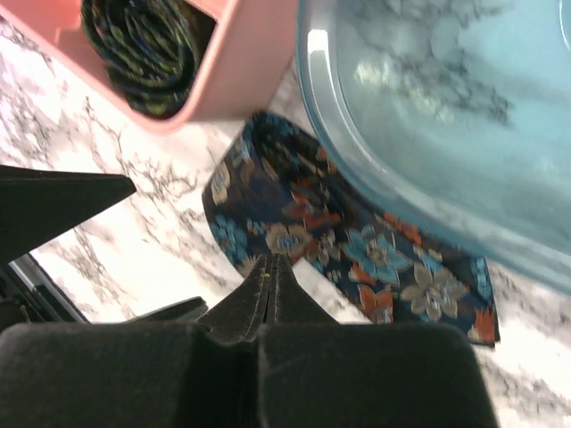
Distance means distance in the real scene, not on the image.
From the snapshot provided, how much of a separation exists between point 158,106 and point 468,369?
0.598ft

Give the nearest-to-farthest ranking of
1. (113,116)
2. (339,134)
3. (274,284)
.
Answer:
(274,284), (339,134), (113,116)

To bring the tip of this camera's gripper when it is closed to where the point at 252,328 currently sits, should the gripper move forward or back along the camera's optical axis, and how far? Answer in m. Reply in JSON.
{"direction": "back", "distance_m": 0.075}

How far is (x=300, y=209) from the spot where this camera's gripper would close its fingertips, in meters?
0.04

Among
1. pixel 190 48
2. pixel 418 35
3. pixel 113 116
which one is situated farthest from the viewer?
pixel 113 116

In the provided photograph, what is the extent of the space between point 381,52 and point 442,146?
0.07 metres

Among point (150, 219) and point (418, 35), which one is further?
point (150, 219)

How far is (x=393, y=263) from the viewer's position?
0.20 m

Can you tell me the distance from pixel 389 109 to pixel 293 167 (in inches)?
2.65

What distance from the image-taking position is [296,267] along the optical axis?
0.25m

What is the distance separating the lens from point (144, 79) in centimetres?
19.0

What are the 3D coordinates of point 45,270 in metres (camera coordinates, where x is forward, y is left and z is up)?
(0.416, 0.291, -0.066)

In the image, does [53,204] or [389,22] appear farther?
[389,22]

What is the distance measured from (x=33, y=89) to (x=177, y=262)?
246 mm

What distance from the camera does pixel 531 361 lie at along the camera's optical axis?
194mm

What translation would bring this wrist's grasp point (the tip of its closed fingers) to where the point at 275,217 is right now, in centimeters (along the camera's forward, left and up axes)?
(3.5, 0.1, 1.9)

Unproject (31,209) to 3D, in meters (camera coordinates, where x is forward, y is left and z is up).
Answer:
(0.157, 0.116, 0.003)

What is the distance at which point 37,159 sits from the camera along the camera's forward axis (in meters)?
0.38

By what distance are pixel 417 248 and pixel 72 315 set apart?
0.39 m

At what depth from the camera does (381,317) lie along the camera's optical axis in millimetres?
218

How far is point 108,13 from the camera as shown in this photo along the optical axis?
0.662 feet

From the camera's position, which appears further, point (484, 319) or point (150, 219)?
point (150, 219)

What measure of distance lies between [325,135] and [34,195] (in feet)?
0.42

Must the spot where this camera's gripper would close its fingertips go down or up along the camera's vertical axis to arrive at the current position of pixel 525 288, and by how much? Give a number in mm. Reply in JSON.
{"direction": "down", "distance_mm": 20}

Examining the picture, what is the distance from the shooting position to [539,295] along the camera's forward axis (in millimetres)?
187

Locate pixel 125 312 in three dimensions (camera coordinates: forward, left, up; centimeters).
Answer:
(35.5, 16.6, -9.9)

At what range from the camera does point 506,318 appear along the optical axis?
0.644 ft
